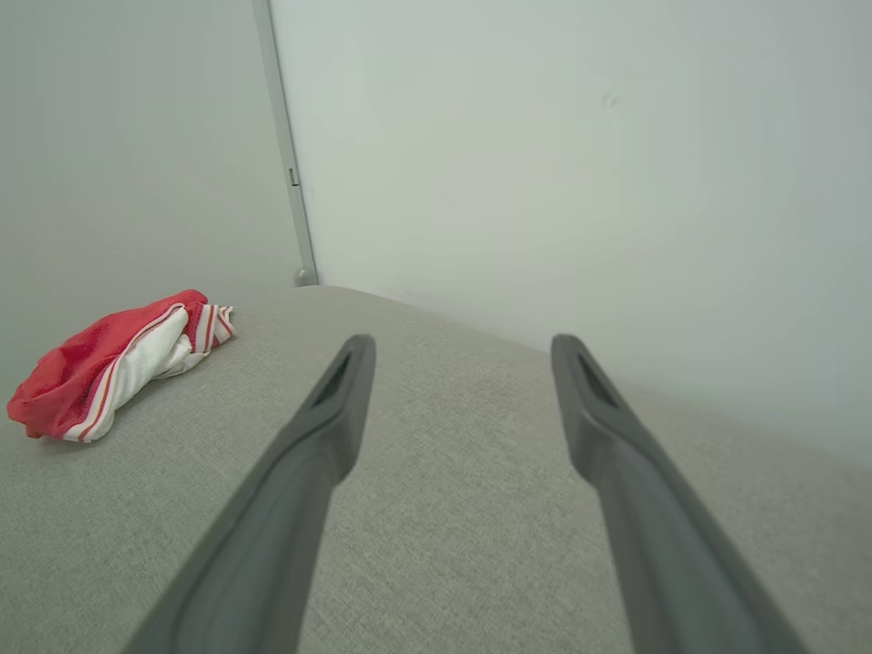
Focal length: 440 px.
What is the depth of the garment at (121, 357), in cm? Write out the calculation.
Physical size ≈ 21.2 cm
Endpoints: (26, 431), (204, 295)
Size in pixels = √((204 − 26)² + (431 − 295)²) = 224 px
Depth = focal length × physical size / size in pixels = 440 × 21.2 / 224 = 41.6 cm
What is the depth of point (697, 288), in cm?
53.7
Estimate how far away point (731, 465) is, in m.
0.333
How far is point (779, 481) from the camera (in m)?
0.319
